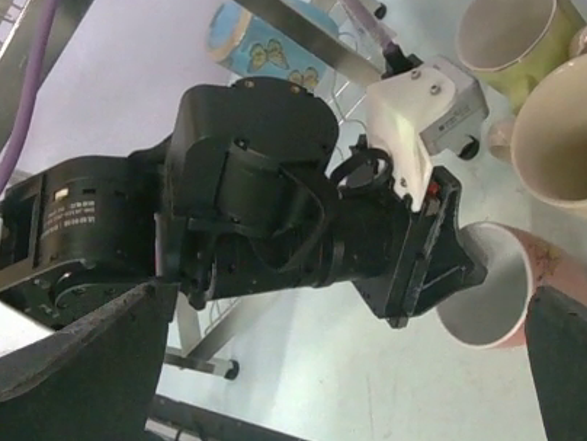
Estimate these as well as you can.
For this image, determine the depth of the spot at (x=427, y=366). Tell me briefly.
Answer:
21.0 inches from the camera.
Which one's further back, the spot at (x=86, y=272) or the spot at (x=542, y=38)? Tell me briefly.
Answer:
The more distant is the spot at (x=542, y=38).
Please report the distance between the lens and the spot at (x=400, y=274). Tell me briefly.
Answer:
About 14.0 inches from the camera.
Report the depth value at the spot at (x=409, y=406). Tell me briefly.
Answer:
Depth: 21.1 inches.
Along the viewing direction, how far away is the spot at (x=298, y=232)? Tell me briefly.
Answer:
The camera is 12.4 inches from the spot at (x=298, y=232).
I want to know how far the spot at (x=490, y=285) is from the camera. Tell me briefly.
Answer:
Maybe 16.3 inches.
